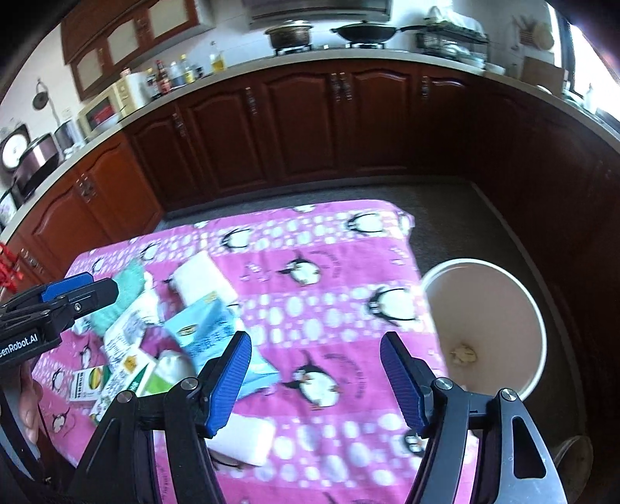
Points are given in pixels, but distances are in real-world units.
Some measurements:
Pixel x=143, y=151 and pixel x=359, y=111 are 119.1 cm apart.
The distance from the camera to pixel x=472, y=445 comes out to 13.4 cm.
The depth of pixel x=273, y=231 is 34.7 cm.
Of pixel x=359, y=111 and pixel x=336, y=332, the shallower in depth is pixel x=336, y=332.
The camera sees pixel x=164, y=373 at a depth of 19.6 cm.
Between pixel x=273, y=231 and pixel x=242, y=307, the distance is 13.0 cm.
